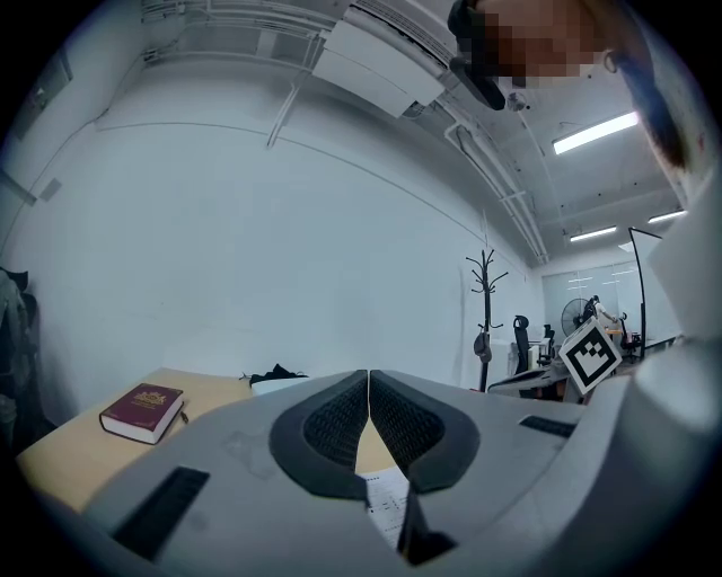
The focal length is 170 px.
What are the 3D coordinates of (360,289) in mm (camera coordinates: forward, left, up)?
(944, 17, -6)

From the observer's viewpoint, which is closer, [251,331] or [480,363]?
[251,331]

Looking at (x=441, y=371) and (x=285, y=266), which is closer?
(x=285, y=266)

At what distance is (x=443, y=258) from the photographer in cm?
136.9

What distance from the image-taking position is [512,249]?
8.764 ft

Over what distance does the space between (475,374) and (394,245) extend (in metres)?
1.606

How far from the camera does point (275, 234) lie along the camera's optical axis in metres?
0.753

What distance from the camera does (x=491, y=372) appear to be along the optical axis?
1.390 meters

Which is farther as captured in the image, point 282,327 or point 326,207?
point 326,207

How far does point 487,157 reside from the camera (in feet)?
4.096

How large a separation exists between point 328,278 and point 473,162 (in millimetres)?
1913

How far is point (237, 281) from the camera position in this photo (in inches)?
25.72

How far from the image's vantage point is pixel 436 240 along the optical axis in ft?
4.422

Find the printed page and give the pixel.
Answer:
[389,511]

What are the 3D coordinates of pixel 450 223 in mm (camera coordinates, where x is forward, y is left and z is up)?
(1513, -855, 635)

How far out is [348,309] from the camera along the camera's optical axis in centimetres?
89.6

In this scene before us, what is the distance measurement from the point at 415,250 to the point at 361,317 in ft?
2.121

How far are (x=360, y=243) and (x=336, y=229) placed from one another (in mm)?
161
